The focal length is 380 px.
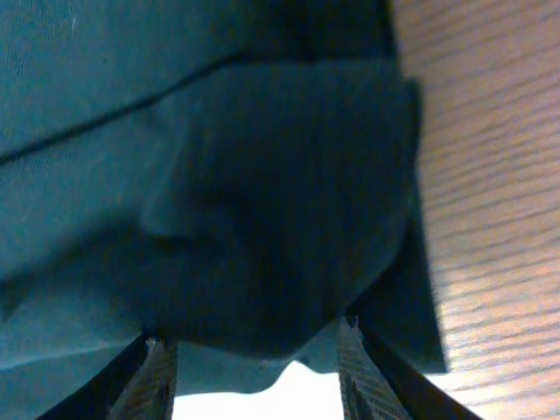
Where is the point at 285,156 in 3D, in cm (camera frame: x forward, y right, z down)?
(11.5, 0.1, -1.6)

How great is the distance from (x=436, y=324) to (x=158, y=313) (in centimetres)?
9.2

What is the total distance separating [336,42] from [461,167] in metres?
0.051

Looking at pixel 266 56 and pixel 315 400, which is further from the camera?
pixel 315 400

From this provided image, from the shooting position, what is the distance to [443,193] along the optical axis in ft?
0.381

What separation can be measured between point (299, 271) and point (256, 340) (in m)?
0.028

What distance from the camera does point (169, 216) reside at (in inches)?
4.79

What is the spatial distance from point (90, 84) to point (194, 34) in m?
0.037

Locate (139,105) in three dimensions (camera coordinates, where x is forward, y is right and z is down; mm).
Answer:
(115, -44, -33)

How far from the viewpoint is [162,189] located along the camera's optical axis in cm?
12.0

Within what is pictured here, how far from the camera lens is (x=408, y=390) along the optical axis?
61 millimetres

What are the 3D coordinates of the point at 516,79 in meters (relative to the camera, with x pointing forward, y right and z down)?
(0.107, 0.064, -0.036)

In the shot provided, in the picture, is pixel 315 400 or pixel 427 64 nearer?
pixel 427 64

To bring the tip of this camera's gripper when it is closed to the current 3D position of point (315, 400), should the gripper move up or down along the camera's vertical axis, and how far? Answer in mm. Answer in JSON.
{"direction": "down", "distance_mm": 34}

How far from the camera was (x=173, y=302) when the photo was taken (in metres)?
0.125

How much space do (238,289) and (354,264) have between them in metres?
0.038

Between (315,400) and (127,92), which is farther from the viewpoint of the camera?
(315,400)

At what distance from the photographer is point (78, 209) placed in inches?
4.90

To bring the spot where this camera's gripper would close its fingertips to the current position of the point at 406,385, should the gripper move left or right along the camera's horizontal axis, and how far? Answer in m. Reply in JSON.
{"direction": "right", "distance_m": 0.027}

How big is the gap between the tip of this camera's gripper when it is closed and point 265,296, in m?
0.028

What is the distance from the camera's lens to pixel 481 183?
0.376ft

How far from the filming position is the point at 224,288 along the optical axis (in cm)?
12.2

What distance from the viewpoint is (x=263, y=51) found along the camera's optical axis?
0.109 m

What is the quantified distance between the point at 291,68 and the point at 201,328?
3.43 inches

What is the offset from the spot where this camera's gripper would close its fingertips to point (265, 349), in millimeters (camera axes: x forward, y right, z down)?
(31, 2, 12)
